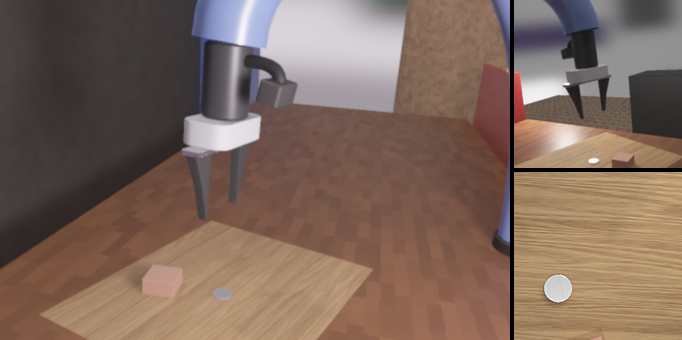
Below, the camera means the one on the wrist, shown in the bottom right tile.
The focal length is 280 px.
- sensor-to-coin at (x=558, y=288) distance: 24 centimetres
- the spot at pixel (x=579, y=238) → the spot at pixel (x=563, y=283) length: 4 centimetres
- the spot at pixel (x=681, y=217) range from camera: 25 centimetres
- camera-to-spot at pixel (x=551, y=204) distance: 24 centimetres
- distance camera to the spot at pixel (x=564, y=293): 25 centimetres
